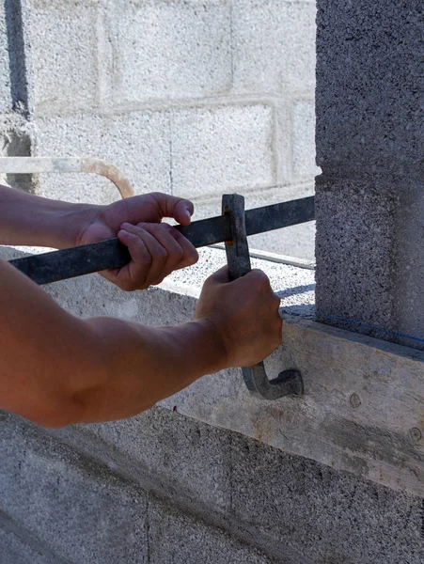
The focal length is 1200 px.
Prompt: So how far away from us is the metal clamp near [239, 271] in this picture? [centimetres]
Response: around 168 cm

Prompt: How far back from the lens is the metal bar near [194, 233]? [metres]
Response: around 1.66 m

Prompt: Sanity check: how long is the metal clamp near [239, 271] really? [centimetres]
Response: around 29 cm

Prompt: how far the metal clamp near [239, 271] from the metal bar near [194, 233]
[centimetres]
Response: around 8 cm

